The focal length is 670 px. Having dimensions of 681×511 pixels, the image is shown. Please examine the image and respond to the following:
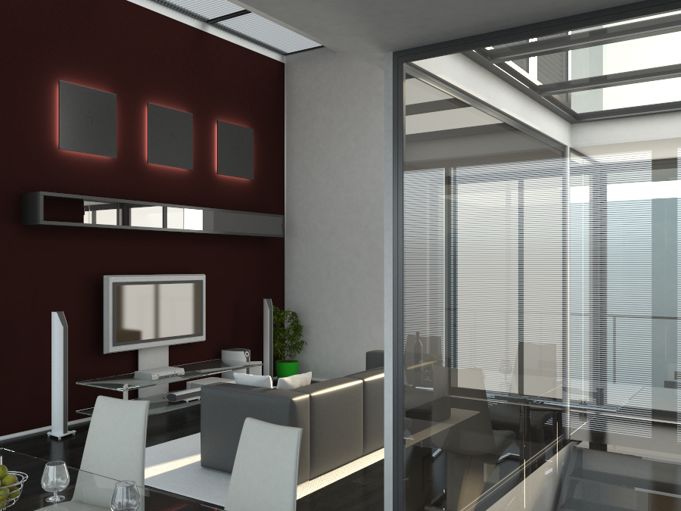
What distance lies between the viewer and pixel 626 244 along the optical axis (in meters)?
2.84

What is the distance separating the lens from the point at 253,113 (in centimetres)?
909

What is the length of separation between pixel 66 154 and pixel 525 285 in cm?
524

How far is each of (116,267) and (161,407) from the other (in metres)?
1.58

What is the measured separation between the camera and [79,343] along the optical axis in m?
6.81

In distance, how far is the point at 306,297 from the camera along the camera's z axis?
9.41 meters

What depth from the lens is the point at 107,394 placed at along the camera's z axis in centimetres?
707

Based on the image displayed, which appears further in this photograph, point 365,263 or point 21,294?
point 365,263

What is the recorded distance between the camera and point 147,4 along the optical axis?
7.58 m

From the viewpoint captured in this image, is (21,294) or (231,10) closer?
(21,294)

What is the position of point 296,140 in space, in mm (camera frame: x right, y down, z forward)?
(-630, -1631, 9536)

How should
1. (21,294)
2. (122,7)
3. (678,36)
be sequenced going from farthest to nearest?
(122,7)
(21,294)
(678,36)

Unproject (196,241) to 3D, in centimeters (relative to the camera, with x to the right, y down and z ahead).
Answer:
(-176, -17, 818)

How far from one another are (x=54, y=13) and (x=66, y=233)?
2172 millimetres

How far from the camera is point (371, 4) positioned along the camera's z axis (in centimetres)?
284

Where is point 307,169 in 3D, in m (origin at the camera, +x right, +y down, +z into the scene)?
(-0.46, -1.20, 9.42)

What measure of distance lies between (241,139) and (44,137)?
2815 millimetres

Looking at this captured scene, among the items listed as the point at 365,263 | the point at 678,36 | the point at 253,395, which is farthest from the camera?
the point at 365,263

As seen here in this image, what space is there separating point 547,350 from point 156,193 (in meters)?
5.66

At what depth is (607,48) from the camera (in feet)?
9.50

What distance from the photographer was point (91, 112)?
271 inches

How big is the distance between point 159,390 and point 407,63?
5400 millimetres

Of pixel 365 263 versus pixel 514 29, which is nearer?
pixel 514 29
